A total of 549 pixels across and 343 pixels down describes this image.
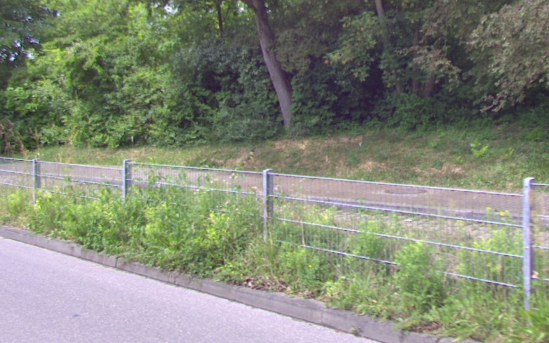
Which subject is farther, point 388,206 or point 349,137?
point 349,137

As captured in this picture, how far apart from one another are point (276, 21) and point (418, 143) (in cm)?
609

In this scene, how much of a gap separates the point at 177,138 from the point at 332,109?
5.63 meters

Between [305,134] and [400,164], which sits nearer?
[400,164]

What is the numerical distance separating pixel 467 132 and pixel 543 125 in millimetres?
1686

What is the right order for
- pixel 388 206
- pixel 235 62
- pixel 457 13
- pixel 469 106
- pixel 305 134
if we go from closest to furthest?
1. pixel 388 206
2. pixel 457 13
3. pixel 469 106
4. pixel 305 134
5. pixel 235 62

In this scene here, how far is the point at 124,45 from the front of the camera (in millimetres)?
21333

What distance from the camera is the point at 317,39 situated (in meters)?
15.6

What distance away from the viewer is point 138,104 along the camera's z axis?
2052 cm

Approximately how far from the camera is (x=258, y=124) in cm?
1711

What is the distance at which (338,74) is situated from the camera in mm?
15430

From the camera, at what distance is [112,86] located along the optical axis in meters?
21.5

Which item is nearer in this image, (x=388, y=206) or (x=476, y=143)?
(x=388, y=206)

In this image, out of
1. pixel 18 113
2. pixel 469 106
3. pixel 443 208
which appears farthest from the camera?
pixel 18 113

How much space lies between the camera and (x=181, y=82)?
1924 cm

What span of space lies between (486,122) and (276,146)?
18.1ft

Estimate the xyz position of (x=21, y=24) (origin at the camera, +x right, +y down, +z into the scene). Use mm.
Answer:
(-12445, -7134, 30323)

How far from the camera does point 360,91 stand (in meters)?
15.6

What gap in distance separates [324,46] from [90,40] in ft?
36.1

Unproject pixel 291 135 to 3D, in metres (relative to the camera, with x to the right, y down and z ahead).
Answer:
(0.50, -0.95, 16.30)

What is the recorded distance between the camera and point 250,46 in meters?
17.7

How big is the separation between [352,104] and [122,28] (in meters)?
10.5

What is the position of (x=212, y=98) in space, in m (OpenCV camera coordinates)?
(-1.92, -2.26, 19.07)
